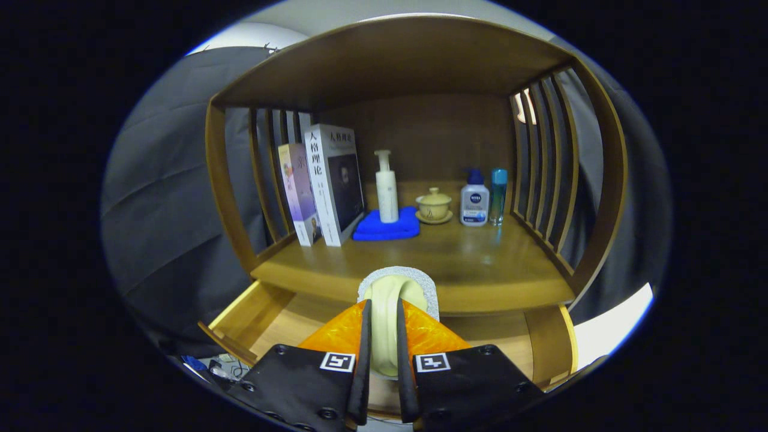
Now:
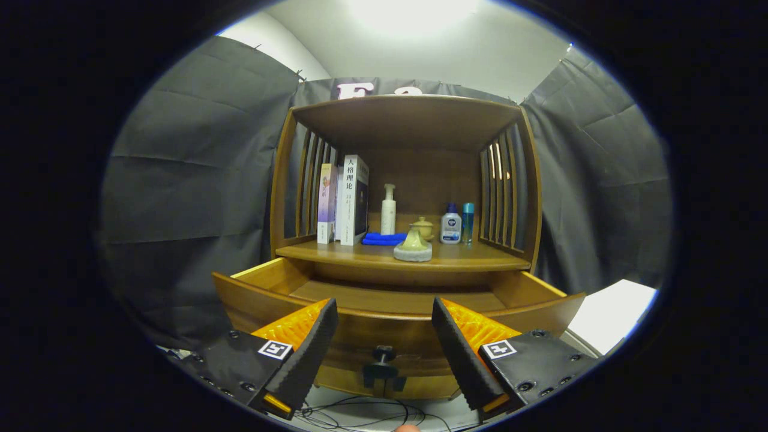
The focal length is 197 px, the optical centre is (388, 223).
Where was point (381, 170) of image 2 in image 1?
[372, 129]
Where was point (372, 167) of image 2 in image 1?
[359, 128]
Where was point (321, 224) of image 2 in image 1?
[298, 224]
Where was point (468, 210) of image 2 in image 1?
[498, 179]
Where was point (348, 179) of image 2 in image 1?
[314, 161]
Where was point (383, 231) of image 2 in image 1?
[382, 216]
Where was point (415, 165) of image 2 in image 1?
[418, 115]
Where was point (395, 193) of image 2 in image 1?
[394, 159]
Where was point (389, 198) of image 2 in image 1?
[384, 169]
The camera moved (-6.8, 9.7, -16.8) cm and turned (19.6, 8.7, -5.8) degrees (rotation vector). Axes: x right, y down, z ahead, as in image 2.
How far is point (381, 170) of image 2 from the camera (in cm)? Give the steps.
In image 1: (372, 129)
Lens distortion: too large to triangulate
Estimated depth: about 68.5 cm
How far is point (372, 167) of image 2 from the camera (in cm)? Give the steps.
In image 1: (359, 128)
Lens distortion: too large to triangulate
Estimated depth: about 68.8 cm
